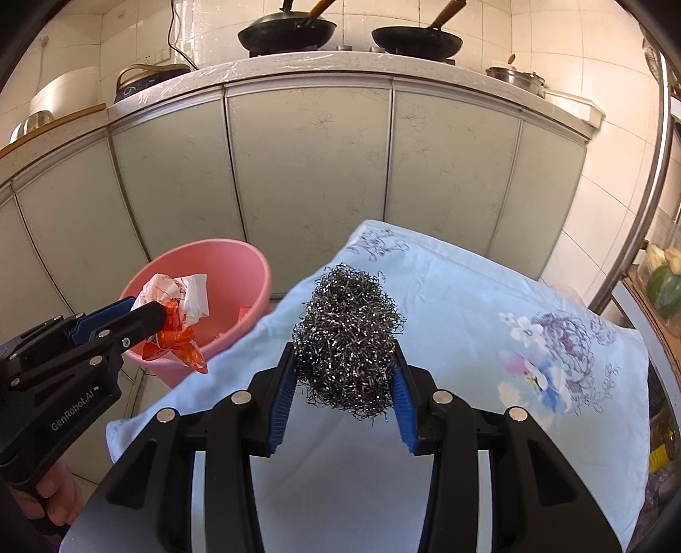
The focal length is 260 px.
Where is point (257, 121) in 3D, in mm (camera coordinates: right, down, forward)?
(-199, -377, 515)

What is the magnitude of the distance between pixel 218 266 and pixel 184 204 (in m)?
0.403

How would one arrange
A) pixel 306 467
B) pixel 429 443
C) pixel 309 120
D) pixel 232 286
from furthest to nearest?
pixel 309 120 > pixel 232 286 > pixel 306 467 > pixel 429 443

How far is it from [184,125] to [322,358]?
26.93 inches

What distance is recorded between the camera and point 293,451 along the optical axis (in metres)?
0.165

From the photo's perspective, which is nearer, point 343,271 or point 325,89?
point 343,271

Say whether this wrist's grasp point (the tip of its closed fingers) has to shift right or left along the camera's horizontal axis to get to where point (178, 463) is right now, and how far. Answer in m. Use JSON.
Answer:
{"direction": "left", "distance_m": 0.047}

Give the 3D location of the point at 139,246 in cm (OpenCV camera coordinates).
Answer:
(-66.0, -11.0, 66.5)

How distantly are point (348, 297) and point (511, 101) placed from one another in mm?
772

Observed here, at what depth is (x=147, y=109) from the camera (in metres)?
0.423

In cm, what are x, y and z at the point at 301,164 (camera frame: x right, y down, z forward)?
(-9.9, -28.9, 60.2)

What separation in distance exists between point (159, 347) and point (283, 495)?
13.4 cm

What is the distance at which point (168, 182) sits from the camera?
57.4 centimetres

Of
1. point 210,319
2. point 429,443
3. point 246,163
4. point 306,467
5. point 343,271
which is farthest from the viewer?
point 246,163

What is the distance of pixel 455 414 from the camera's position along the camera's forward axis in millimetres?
66

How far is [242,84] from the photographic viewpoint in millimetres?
447

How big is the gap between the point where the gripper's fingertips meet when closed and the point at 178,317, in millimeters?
105

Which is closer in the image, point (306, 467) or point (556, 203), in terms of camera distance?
point (306, 467)

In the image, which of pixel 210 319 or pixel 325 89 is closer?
pixel 210 319

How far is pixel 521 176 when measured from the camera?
634mm

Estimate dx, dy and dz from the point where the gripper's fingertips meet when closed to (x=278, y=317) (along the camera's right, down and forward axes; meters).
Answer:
(-0.065, 0.001, 0.129)

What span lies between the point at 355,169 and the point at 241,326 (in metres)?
0.519

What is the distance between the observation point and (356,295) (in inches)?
4.80

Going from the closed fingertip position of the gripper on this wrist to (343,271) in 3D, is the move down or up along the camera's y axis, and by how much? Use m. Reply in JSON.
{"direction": "up", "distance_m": 0.041}

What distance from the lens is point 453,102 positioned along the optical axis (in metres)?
0.502

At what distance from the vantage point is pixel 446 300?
0.939 ft

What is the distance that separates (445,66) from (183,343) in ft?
2.327
